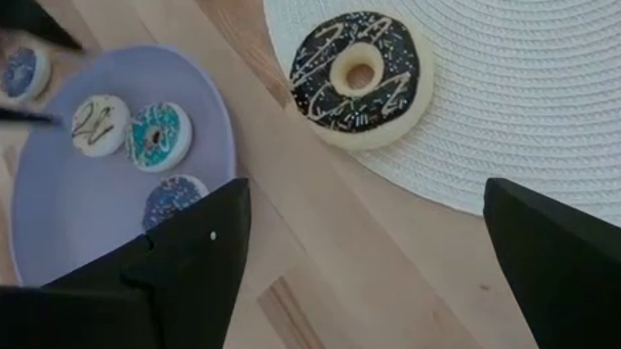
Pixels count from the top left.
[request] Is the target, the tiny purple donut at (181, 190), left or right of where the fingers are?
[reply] Left.
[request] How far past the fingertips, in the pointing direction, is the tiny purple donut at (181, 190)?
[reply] About 14.7 cm.
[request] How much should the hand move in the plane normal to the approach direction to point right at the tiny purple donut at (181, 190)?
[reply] Left 10.5 cm, down 8.0 cm.
